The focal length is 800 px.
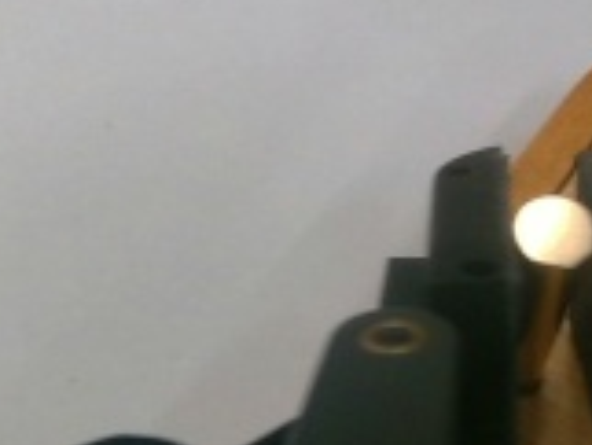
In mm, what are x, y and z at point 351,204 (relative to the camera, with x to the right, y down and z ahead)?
(11, -3, 148)

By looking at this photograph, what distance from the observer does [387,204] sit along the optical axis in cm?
14.7

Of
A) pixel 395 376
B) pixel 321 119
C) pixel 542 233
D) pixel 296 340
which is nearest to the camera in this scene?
pixel 395 376

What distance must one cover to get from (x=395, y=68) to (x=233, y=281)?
56 millimetres

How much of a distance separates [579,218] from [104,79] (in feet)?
0.364

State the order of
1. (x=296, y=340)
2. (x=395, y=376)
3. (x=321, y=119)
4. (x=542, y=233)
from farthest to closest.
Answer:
1. (x=321, y=119)
2. (x=296, y=340)
3. (x=542, y=233)
4. (x=395, y=376)

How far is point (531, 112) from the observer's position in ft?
0.504

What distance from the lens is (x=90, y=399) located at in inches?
5.35

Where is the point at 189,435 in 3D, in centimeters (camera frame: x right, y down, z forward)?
(-1.6, 3.3, 13.0)

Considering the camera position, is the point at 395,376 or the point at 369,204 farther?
the point at 369,204

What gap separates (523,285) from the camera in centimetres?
9.1

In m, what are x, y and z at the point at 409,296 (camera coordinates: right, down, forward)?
(0.012, 0.008, 0.084)

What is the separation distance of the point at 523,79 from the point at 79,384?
9.9cm

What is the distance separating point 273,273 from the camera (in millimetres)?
143

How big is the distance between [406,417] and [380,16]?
12.6 centimetres

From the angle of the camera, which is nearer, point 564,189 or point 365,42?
point 564,189

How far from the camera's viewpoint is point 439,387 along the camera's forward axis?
66 mm

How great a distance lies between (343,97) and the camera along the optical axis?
0.162 meters

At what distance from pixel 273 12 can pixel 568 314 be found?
10.6cm

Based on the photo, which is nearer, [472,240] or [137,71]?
[472,240]

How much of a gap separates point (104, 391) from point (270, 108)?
6.1 cm

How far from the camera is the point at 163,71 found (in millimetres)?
172

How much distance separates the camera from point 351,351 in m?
0.072
